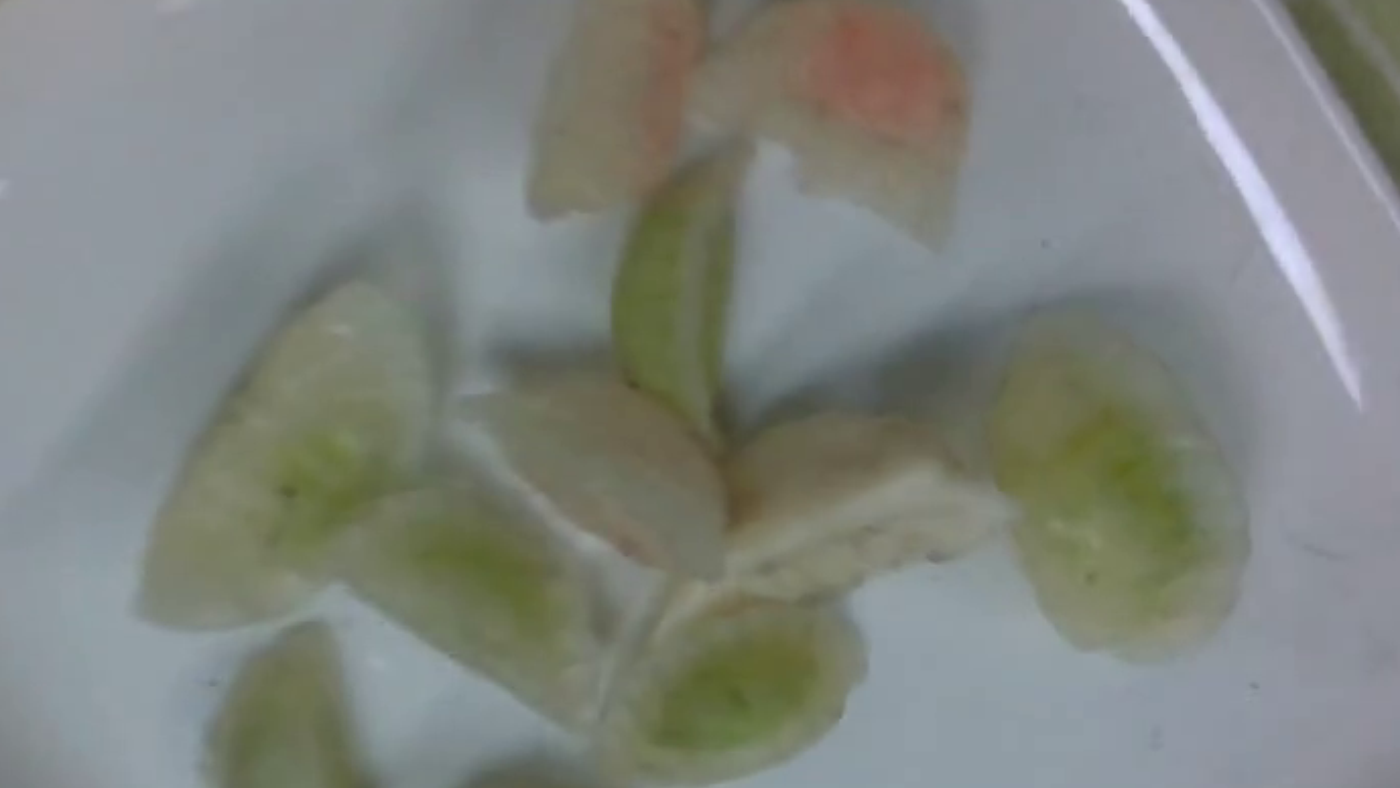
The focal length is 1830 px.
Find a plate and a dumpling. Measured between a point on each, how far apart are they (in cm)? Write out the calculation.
Plate: pixel (210, 128), depth ≈ 28.5 cm
Dumpling: pixel (317, 437), depth ≈ 27.9 cm
Difference in the image plane ≈ 5.1 cm
Depth difference = 28.5 - 27.9 = 0.6 cm
Total distance = √(difference in the image plane² + depth difference²) = √(5.1² + 0.6²) = 5.1 cm
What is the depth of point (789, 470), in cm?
28.5
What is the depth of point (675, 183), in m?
0.287
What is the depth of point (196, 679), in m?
0.300
